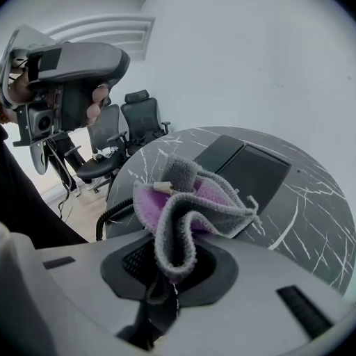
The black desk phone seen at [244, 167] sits 128 millimeters from the camera.
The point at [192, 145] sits 402 millimeters from the camera.
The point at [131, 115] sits 1227 millimeters from the camera.
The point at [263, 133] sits 481 millimeters from the camera.
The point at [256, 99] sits 455 millimeters from the camera.
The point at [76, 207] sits 1045 millimeters from the camera.
